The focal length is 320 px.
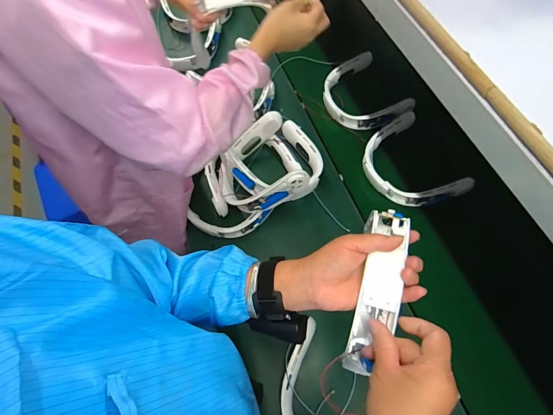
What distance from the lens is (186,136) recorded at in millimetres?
449

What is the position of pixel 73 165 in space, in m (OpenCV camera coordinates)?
(-0.324, -0.066, 0.515)

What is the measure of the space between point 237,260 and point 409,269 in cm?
19.7

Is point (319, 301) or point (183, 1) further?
point (183, 1)

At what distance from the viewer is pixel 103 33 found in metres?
0.332

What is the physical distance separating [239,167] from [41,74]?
0.418 metres

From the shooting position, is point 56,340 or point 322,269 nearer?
point 56,340

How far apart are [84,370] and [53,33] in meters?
0.299

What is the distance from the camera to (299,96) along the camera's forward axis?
0.930 meters

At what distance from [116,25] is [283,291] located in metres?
0.339

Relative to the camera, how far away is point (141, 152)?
0.452 metres

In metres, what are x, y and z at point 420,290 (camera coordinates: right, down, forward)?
(0.147, 0.084, 0.329)

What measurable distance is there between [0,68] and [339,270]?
16.97 inches

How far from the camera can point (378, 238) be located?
35.1 cm

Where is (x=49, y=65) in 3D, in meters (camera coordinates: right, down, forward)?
(-0.238, -0.149, 0.339)

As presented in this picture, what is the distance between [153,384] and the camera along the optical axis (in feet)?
0.820

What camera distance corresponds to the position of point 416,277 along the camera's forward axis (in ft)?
1.105

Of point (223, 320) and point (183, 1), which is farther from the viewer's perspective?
point (183, 1)

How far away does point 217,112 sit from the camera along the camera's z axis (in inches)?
20.24

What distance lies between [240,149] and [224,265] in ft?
1.502

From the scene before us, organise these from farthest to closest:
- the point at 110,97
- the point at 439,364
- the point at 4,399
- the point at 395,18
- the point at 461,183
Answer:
the point at 461,183 → the point at 395,18 → the point at 110,97 → the point at 439,364 → the point at 4,399

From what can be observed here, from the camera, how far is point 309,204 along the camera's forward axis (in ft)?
2.476

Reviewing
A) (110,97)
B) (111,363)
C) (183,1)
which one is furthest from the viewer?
(183,1)
